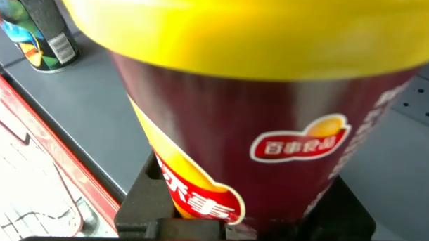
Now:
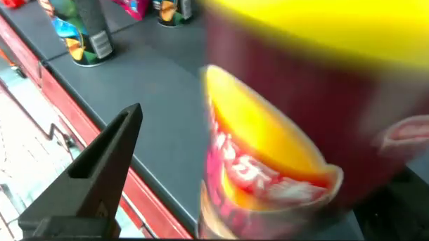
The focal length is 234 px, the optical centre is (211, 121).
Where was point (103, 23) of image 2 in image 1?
[61, 25]
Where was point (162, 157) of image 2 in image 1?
[132, 168]
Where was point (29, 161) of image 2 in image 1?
[5, 168]
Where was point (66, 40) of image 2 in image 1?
[20, 45]
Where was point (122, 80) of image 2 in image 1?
[87, 86]
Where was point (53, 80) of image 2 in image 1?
[10, 89]
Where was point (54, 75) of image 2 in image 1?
[11, 83]
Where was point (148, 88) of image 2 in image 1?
[116, 93]
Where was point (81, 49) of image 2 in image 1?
[39, 54]
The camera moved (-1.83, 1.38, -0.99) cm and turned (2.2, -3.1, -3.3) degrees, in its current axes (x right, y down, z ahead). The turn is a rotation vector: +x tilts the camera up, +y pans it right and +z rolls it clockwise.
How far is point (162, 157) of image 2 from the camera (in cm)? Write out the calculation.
Same point in image 1: (132, 168)
Lens distortion: small
Without the rotation = (132, 168) rotated by (-2.2, 3.1, 3.3) degrees = (142, 172)
Shift in x = 142 − 162 = -20 px
Pixels from centre = 142 − 211 = -69 px
Depth = (focal length × move right − pixels from centre × move ahead) ÷ shift = (234 × (-1.83) − (-69) × (-0.99)) ÷ (-20) = (-428.22 − 68.31) ÷ (-20) = -496.53 ÷ (-20) = 24.8 cm
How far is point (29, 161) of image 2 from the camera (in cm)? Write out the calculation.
Same point in image 1: (5, 168)
Lens distortion: small
Without the rotation = (5, 168) rotated by (-2.2, 3.1, 3.3) degrees = (23, 164)
Shift in x = 23 − 29 = -6 px, too small to triangulate
Depth by eye ≈ 113.3 cm
